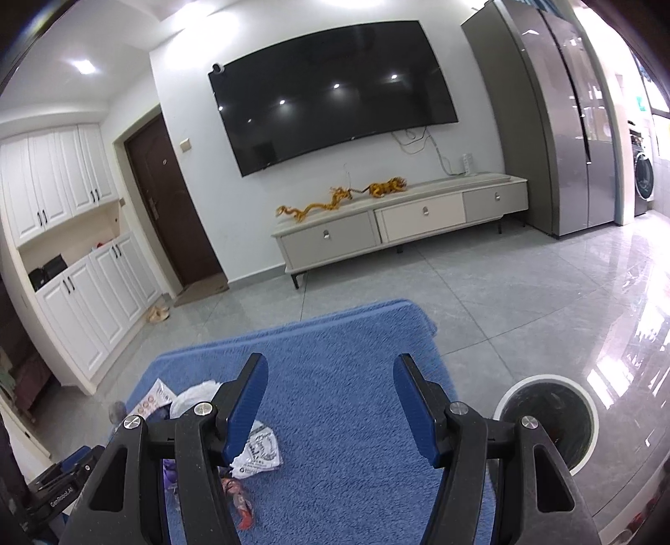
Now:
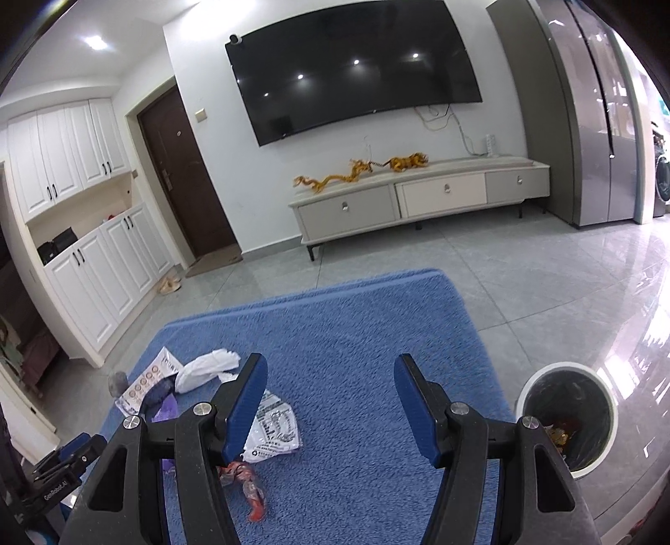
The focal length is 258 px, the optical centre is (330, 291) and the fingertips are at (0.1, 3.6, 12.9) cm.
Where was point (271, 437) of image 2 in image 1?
[256, 457]
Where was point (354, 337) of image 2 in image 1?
[327, 367]
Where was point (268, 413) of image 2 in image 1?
[253, 437]
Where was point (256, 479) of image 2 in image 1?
[244, 493]
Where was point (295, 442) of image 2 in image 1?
[276, 460]
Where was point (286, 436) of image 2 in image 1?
[268, 456]
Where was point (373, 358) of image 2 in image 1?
[344, 386]
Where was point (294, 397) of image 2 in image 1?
[275, 422]
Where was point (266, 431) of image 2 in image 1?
[252, 452]
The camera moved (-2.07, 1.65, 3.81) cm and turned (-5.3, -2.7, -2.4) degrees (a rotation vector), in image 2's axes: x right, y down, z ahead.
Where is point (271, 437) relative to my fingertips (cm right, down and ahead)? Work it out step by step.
Same point in image 1: (256, 457)
Lens distortion: too large to triangulate
Depth ≈ 22.5 cm
Right of the camera ≈ -6.0 cm
Down from the camera ≈ 14.6 cm
Offset = (right, down, depth) - fingertips = (-6.0, 14.6, 22.5) - (0.1, 3.6, 12.9) = (-6.1, 11.0, 9.6) cm
Between the fingers? no
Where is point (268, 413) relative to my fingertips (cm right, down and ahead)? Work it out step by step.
Same point in image 1: (253, 437)
Lens distortion: too large to triangulate
Depth ≈ 24.6 cm
Right of the camera ≈ -6.6 cm
Down from the camera ≈ 12.9 cm
Offset = (right, down, depth) - fingertips = (-6.6, 12.9, 24.6) - (0.1, 3.6, 12.9) = (-6.7, 9.3, 11.7) cm
Between the fingers? no
